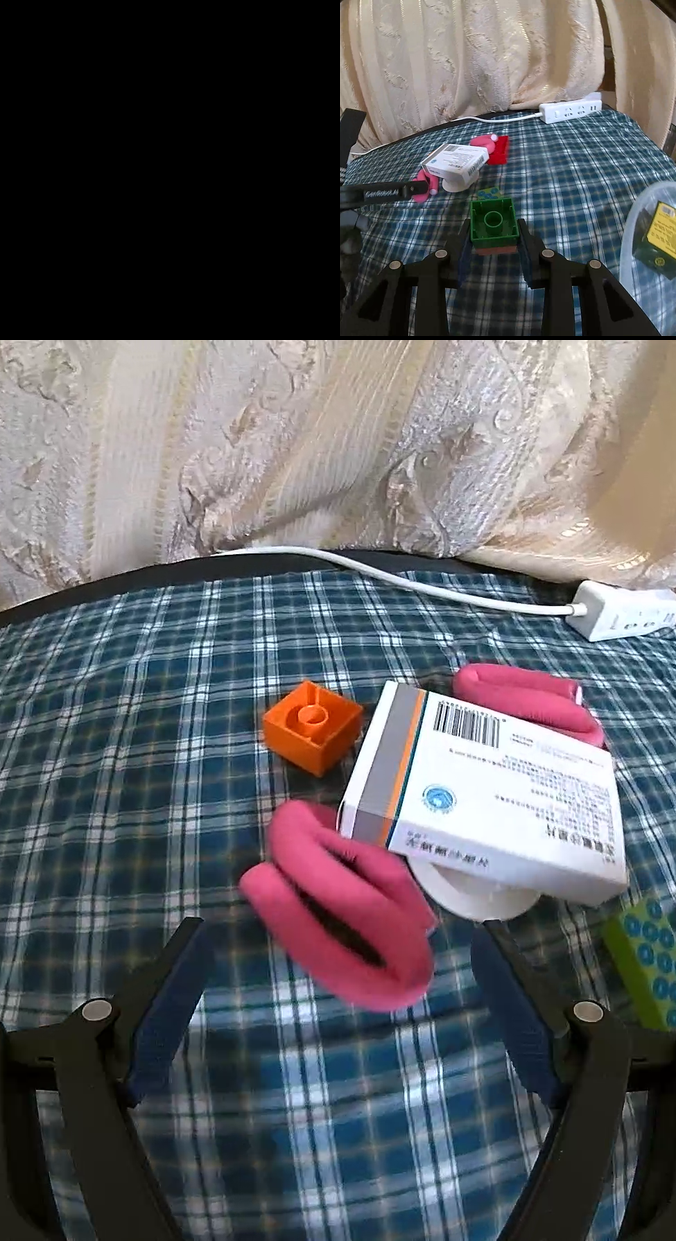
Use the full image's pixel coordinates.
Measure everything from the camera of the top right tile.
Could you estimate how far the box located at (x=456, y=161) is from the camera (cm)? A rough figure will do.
Estimated at 22cm.
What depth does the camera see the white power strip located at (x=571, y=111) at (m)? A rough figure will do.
Its depth is about 0.36m.
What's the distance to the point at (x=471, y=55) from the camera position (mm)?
Approximately 293mm.
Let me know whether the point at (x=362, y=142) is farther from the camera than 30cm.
Yes.
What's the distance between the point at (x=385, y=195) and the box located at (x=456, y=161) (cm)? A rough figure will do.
Somewhere around 12cm.
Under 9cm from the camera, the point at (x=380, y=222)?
No.
